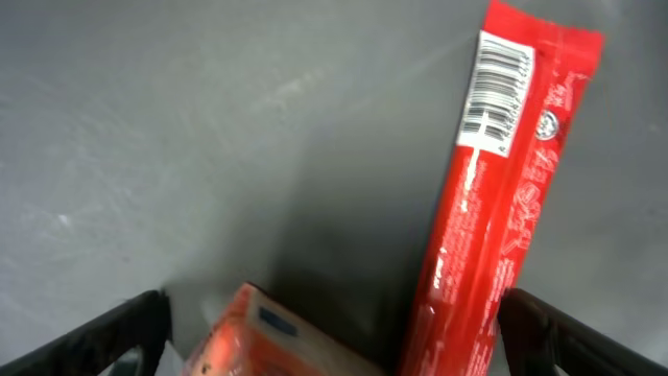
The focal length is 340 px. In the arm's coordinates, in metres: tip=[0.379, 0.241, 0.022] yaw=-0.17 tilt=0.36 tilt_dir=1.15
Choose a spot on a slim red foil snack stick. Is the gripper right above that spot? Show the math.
Slim red foil snack stick: pixel (537, 56)
Spot straight below the gripper: (328, 294)
Offset right in the image: about 0.057 m
Offset up in the image: about 0.071 m
Image right, in the arm's axes = (cos(yaw), sin(yaw)) = (cos(-0.17), sin(-0.17)) = (0.986, -0.169)
Image up, in the arm's axes = (-sin(yaw), cos(yaw)) = (0.169, 0.986)
Move = offset right * image right + offset up * image up = 0.057 * (0.986, -0.169) + 0.071 * (0.169, 0.986) = (0.068, 0.060) m
New position = tip + move = (0.379, 0.241) + (0.068, 0.060) = (0.447, 0.301) m
Length of the move = sqrt(0.068^2 + 0.060^2) = 0.091 m
Lined up (within 0.02 m)? 0.091 >= 0.02, so no
